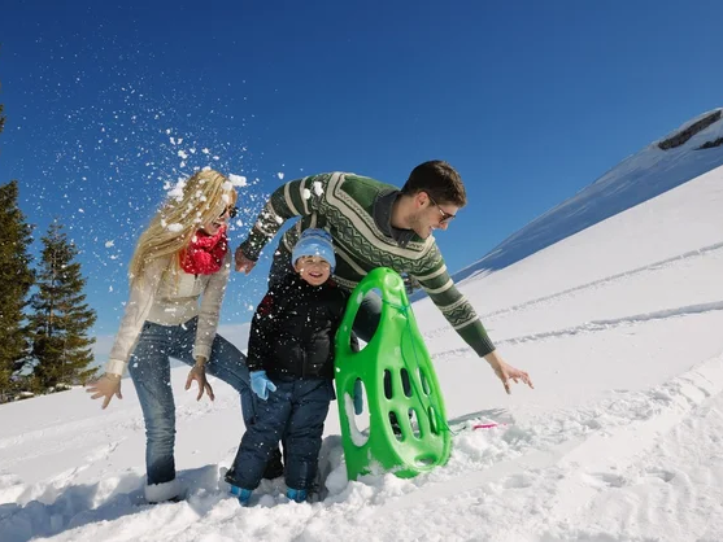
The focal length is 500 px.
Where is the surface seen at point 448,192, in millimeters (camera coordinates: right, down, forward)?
(444, -402, 2562)

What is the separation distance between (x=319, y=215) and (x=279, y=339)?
78 cm

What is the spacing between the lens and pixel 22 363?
18.5 m

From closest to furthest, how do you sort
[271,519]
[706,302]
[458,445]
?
[271,519], [458,445], [706,302]

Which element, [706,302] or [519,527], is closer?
[519,527]

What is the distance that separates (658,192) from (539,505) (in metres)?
28.0

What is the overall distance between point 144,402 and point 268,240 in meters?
1.14

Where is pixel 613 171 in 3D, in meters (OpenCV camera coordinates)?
(18.80, -7.42, 37.69)

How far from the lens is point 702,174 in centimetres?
2384

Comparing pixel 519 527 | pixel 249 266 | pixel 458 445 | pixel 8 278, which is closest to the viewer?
pixel 519 527

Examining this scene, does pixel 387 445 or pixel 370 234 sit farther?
pixel 370 234

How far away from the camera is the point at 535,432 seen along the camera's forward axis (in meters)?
2.34

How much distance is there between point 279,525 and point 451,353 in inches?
178

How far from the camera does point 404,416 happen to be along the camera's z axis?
238 centimetres

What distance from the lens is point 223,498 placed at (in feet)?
7.82

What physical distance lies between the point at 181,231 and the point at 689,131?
42429mm

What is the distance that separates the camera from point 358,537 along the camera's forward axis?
167 centimetres

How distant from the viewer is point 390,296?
2.46m

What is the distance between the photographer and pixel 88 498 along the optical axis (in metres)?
2.78

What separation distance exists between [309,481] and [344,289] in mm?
1029

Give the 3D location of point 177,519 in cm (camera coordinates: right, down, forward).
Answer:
(-82, 111, 221)

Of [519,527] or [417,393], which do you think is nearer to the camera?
[519,527]

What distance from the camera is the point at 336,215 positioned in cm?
281
